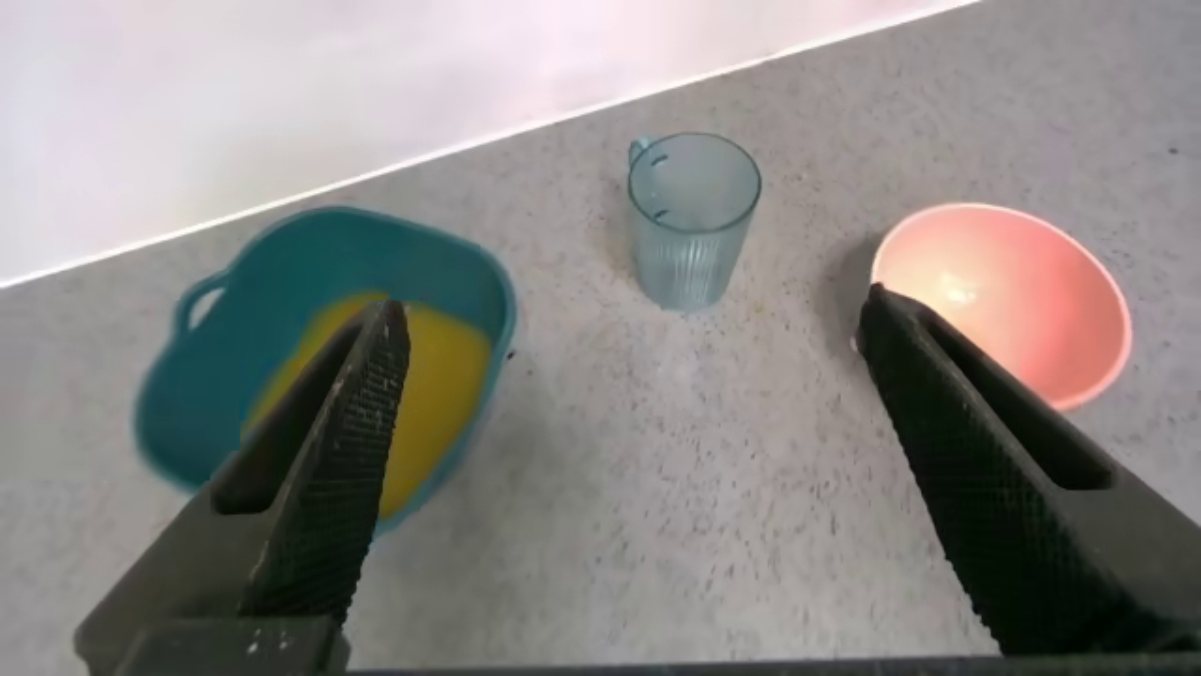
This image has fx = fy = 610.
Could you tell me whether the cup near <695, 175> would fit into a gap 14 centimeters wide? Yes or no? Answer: yes
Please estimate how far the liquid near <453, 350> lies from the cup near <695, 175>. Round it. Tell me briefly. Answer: Just about 22 centimeters.
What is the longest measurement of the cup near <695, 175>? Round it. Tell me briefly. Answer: About 12 centimeters, I think.
